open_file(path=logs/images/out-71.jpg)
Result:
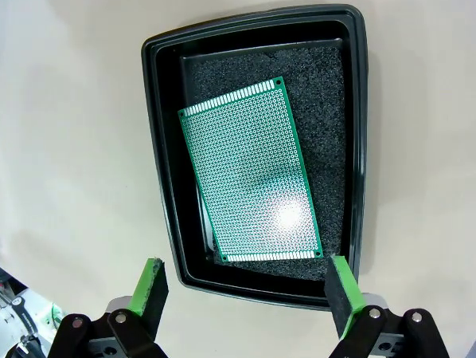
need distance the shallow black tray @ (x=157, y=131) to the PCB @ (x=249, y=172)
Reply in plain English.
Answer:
69 mm or so.
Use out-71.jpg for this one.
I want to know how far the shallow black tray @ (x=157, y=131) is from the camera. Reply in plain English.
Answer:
The camera is 188 mm from the shallow black tray @ (x=157, y=131).
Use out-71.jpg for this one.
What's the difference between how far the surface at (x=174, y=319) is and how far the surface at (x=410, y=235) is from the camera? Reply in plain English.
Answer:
Depth difference is 116 mm.
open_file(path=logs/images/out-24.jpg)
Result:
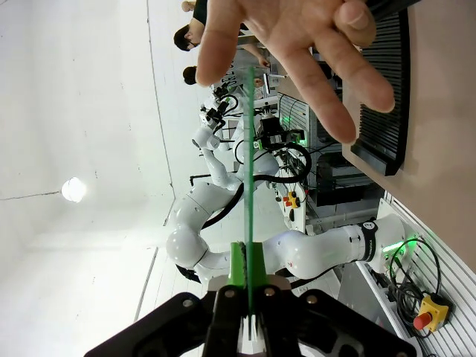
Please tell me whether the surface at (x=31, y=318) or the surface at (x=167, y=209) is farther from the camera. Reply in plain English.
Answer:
The surface at (x=167, y=209) is deeper.
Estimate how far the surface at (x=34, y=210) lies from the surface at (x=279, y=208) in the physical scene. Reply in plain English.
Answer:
About 4990 mm, straight-line.
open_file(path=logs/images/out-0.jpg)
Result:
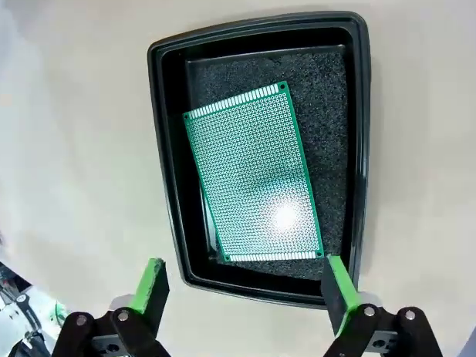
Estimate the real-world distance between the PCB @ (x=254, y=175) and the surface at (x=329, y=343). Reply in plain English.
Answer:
It's about 173 mm.
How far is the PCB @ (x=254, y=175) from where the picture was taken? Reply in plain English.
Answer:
About 189 mm.
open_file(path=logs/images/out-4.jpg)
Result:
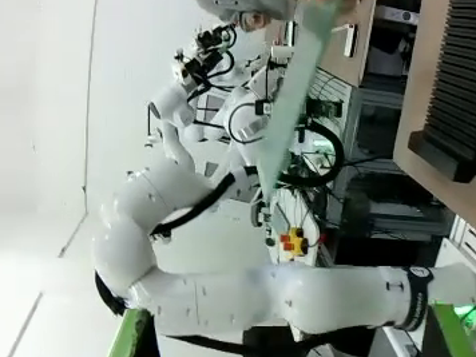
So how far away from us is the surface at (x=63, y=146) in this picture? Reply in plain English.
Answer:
Looks like 5156 mm.
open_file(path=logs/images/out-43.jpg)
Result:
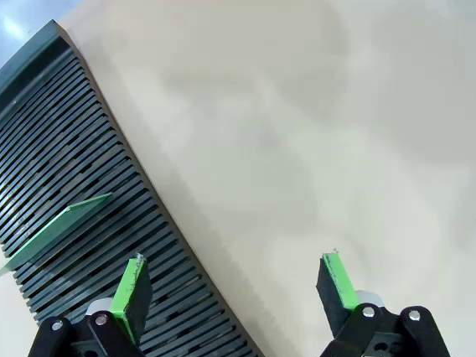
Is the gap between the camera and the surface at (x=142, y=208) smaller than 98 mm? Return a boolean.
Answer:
False
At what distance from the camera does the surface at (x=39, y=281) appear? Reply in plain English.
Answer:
235 mm.
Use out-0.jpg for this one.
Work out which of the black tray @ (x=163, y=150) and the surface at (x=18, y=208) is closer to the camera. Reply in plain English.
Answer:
I'd say the black tray @ (x=163, y=150).
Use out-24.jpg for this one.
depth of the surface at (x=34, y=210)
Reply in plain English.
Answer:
Around 4371 mm.
